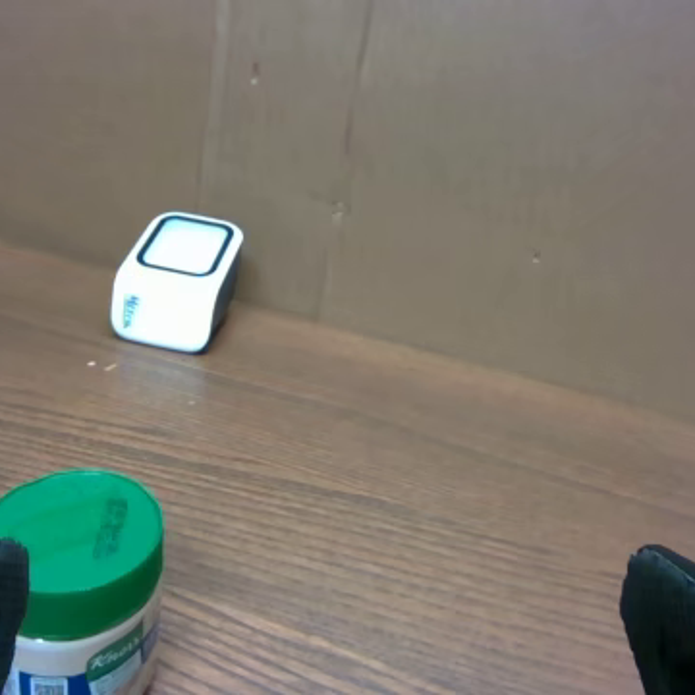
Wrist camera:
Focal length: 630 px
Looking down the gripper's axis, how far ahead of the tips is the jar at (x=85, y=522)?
11.5cm
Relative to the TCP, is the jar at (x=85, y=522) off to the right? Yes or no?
No
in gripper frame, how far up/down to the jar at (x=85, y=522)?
Down by 8.8cm
